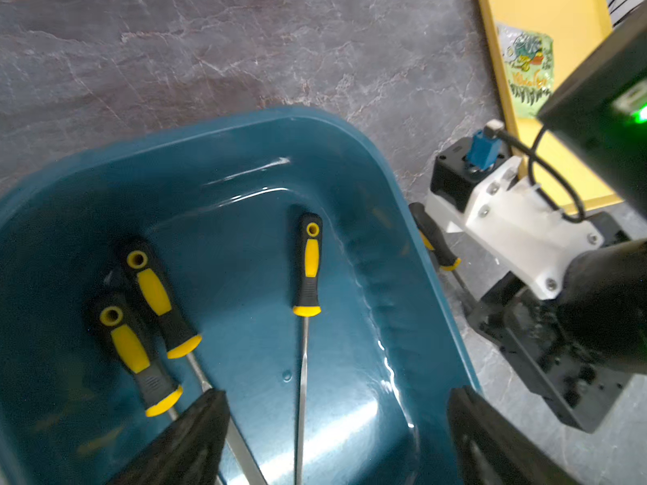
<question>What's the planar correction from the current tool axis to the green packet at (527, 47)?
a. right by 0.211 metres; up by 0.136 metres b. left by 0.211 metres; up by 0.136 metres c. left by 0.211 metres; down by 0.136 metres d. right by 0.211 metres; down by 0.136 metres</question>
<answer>a.</answer>
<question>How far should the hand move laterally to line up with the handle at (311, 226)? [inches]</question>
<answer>Left by 0.6 inches</answer>
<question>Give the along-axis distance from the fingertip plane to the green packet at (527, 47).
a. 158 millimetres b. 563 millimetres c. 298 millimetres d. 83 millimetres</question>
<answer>c.</answer>
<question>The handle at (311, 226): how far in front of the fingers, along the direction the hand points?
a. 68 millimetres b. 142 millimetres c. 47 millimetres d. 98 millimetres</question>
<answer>d.</answer>
